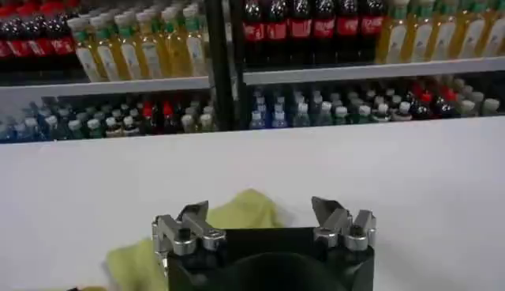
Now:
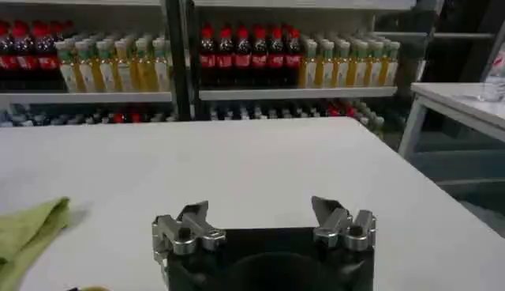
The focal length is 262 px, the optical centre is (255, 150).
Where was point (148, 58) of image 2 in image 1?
[178, 32]
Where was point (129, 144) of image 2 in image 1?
[141, 180]
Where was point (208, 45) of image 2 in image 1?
[255, 10]
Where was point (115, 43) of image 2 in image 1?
[137, 16]
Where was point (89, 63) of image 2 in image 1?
[109, 44]
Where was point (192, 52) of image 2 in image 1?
[233, 21]
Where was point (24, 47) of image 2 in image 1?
[35, 28]
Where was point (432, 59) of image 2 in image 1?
out of view
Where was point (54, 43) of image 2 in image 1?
[67, 22]
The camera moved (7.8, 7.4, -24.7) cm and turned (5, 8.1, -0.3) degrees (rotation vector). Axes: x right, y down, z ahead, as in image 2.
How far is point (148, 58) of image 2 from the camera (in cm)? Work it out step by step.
In image 1: (178, 32)
Lens distortion: small
Without the rotation = (178, 32) rotated by (-5, -8.1, 0.3) degrees = (140, 53)
Shift in x = 140 - 148 = -8 px, too small to triangulate
Depth by eye ≈ 105.2 cm
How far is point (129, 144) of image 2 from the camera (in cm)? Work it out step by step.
In image 1: (141, 180)
Lens distortion: small
Without the rotation = (141, 180) rotated by (-5, -8.1, 0.3) degrees = (91, 206)
Shift in y = 206 - 144 = 62 px
Pixels from centre = 206 - 150 = 56 px
Depth = (focal length × move down - pixels from centre × move ahead) / shift = (262 × 7.4 - 56 × (-24.7)) / 62 = (1938.8 - (-1383.2)) / 62 = 3322 / 62 = 53.6 cm
